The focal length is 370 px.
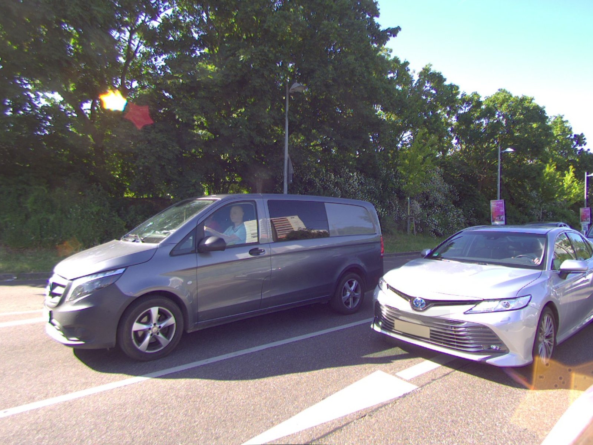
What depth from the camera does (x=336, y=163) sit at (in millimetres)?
22731

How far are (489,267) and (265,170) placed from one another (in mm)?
11610

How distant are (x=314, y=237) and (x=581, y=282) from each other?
3.39m

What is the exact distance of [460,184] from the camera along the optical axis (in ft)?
103

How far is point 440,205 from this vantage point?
2731 cm

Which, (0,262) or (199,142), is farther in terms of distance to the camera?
(199,142)

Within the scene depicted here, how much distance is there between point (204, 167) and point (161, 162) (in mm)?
2461

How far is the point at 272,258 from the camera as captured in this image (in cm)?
495

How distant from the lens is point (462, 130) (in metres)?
28.0

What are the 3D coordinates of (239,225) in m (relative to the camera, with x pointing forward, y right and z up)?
(5.15, -0.80, -0.04)

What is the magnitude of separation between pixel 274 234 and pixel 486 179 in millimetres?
30315

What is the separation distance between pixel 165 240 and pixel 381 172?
2280cm

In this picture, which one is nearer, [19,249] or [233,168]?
[19,249]

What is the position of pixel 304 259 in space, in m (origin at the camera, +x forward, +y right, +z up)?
(5.23, 0.11, -0.51)

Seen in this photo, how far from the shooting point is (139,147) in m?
11.5

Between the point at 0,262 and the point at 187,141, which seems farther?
the point at 187,141

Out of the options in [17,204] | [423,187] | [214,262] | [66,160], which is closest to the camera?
[214,262]

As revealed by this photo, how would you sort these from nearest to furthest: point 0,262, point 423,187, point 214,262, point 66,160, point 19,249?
point 214,262 → point 0,262 → point 19,249 → point 66,160 → point 423,187

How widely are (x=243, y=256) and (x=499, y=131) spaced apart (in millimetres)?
35017

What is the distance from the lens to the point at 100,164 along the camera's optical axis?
674 inches

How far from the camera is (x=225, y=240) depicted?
16.1 feet

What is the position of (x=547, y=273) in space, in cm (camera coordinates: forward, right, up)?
(406, 274, -54)

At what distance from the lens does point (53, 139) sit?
1472 cm
